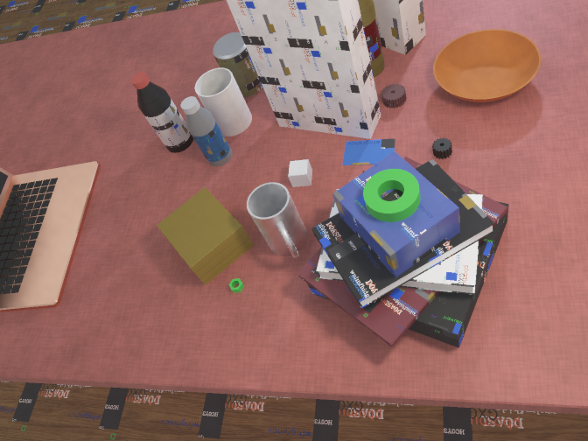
camera-to-can located at x=237, y=63 distance (mm)	1028
the spot at x=58, y=225 ↔ the spot at x=506, y=36 distance (mm)	886
sensor-to-block located at x=300, y=173 distance (mm)	910
